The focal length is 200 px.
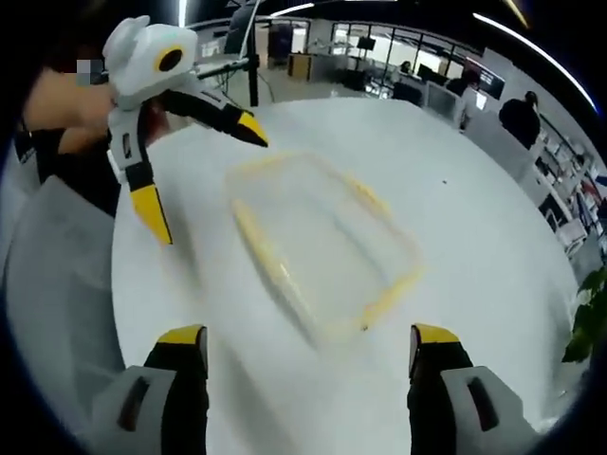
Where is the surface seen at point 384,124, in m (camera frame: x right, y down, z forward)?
(0.228, -0.312, 0.488)

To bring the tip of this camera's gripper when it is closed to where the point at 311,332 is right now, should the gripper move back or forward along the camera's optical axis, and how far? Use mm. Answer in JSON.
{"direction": "forward", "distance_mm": 40}

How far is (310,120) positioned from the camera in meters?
0.44

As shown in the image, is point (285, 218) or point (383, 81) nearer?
point (285, 218)

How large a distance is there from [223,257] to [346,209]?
0.545 ft

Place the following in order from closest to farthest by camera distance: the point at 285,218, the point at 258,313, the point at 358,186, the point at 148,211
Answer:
the point at 148,211, the point at 258,313, the point at 285,218, the point at 358,186

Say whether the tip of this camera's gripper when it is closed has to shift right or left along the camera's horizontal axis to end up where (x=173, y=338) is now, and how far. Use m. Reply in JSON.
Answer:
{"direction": "left", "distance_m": 0.078}

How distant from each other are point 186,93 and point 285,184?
18.4 centimetres

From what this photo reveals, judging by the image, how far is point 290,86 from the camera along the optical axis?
3308mm

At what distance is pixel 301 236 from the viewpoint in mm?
230

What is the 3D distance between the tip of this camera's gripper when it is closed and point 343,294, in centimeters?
7.0

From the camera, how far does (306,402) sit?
0.13 m

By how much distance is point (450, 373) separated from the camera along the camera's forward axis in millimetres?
51

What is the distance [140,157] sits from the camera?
0.362 feet

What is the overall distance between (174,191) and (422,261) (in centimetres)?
37.3

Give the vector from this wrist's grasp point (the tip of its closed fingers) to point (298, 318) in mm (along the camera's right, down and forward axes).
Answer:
(-18, 25, 47)

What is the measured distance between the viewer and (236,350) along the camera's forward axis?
151 mm

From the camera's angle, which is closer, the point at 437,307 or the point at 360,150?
the point at 437,307

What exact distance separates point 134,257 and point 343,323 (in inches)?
10.59

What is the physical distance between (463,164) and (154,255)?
718mm

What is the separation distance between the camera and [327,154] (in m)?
0.34

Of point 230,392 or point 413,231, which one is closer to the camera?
point 230,392

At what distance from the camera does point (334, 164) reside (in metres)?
0.33

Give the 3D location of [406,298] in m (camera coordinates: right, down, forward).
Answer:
(0.110, 0.071, 0.191)

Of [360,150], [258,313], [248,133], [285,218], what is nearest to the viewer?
[258,313]

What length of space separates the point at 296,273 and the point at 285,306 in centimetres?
3.7

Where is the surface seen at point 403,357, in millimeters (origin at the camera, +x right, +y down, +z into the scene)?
(96, 123, 151)
